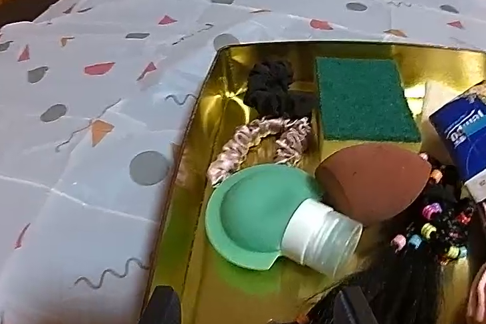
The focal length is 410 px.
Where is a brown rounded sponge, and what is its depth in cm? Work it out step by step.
Location: (374, 179)
Opposite edges: (328, 156), (413, 201)
Size in the image = sqrt((413 - 328)**2 + (201 - 156)**2) = 96 px
Physical size ~ 5.5 cm
Depth = focal length * physical size / size in the image = 410 * 5.5 / 96 = 23.5 cm
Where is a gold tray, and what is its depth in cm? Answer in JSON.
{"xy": [226, 302], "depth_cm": 22.2}
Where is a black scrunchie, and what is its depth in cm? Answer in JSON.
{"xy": [267, 94], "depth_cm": 29.6}
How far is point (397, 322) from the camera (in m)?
0.179
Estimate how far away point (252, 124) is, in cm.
30.0
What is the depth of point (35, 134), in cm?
35.4
